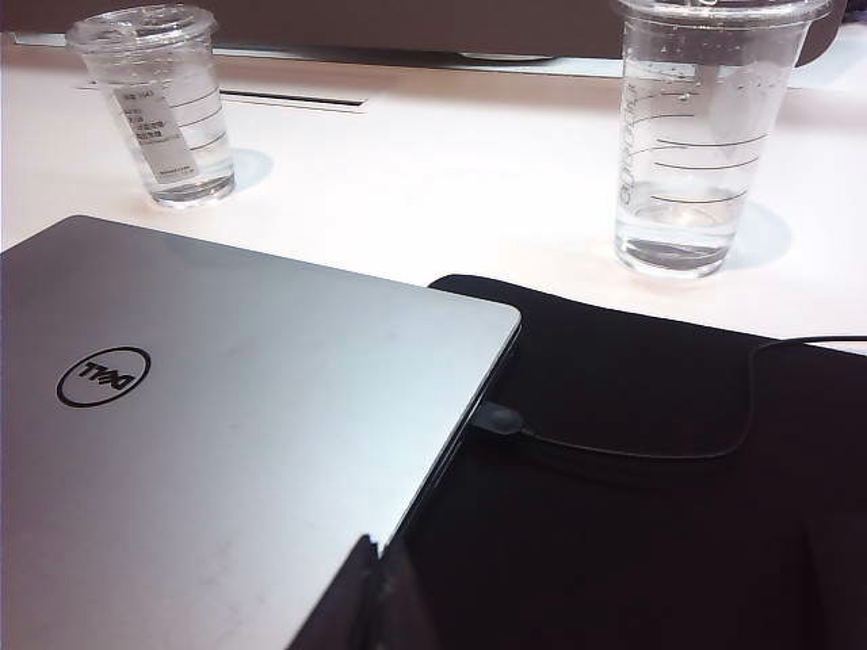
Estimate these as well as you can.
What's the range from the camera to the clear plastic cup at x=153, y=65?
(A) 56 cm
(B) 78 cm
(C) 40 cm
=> (C) 40 cm
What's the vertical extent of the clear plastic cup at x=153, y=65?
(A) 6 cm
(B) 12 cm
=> (B) 12 cm
